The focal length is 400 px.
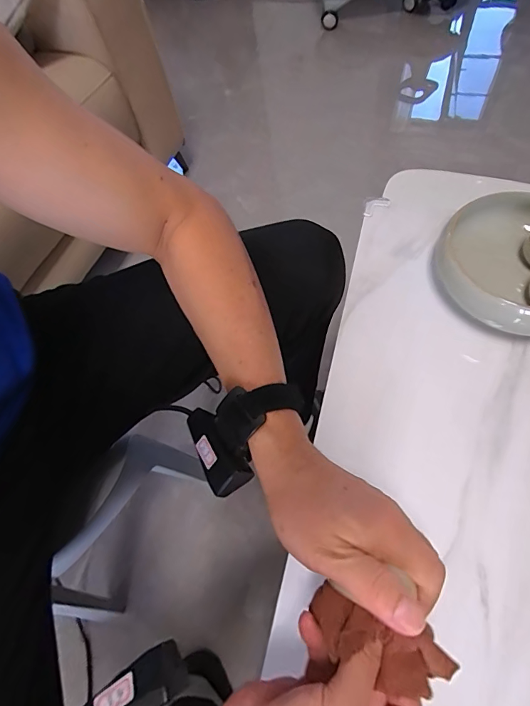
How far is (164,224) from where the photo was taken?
33.8cm

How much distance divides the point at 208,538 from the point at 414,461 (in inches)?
18.94

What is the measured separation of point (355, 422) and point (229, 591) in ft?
1.458

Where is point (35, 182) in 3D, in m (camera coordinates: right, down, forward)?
(-0.147, -0.112, 0.264)

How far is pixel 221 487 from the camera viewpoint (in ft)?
1.104

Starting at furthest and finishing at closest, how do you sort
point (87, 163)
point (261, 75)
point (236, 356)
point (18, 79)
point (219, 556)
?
1. point (261, 75)
2. point (219, 556)
3. point (236, 356)
4. point (87, 163)
5. point (18, 79)

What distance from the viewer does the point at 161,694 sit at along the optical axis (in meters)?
0.272

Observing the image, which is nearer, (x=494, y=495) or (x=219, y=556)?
(x=494, y=495)

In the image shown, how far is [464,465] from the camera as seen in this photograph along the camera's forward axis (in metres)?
0.406

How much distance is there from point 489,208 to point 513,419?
0.271m

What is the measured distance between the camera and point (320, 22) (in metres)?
1.354

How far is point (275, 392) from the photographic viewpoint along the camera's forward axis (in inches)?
12.65

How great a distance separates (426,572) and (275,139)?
1.322 meters

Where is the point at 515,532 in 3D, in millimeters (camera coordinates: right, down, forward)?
(233, 164, 374)

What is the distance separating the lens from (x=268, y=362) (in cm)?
32.9

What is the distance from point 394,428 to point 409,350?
0.095 metres

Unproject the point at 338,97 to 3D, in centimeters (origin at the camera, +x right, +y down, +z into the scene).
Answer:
(29.0, -101.1, 145.3)

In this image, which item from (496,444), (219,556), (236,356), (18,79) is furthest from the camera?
(219,556)

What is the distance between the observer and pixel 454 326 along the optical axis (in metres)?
0.463

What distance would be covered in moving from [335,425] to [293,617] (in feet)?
0.574

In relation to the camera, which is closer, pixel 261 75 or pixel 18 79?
pixel 18 79

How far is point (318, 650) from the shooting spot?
0.946 feet

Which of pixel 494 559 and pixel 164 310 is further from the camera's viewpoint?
pixel 164 310
